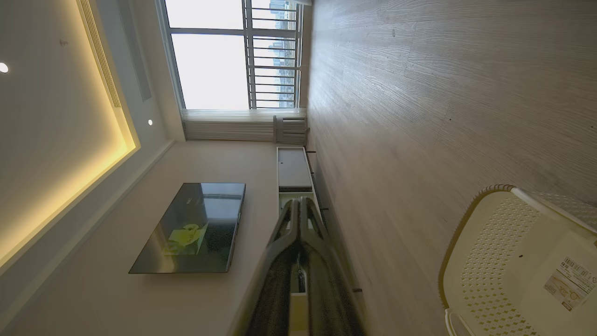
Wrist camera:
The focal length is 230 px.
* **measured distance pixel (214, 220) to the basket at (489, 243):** 7 feet
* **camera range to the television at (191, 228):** 7 feet
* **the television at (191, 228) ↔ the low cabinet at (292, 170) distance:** 4 feet
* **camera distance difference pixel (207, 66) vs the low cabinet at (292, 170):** 5 feet
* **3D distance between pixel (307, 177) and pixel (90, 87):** 9 feet
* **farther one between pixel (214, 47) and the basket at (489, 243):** pixel (214, 47)
